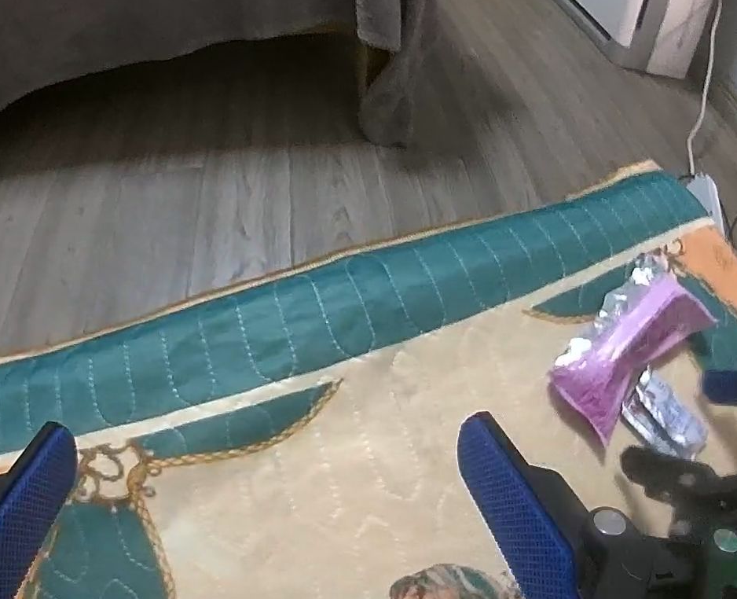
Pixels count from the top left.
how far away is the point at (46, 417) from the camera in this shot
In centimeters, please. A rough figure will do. I'd estimate 18cm.
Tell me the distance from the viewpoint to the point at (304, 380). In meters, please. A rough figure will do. Its depth is about 0.21m.
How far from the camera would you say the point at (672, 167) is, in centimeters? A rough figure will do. It's roughly 69cm from the lens.
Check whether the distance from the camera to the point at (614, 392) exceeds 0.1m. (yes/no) Yes
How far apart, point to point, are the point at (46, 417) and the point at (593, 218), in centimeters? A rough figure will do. About 31cm.
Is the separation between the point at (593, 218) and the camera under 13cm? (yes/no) No
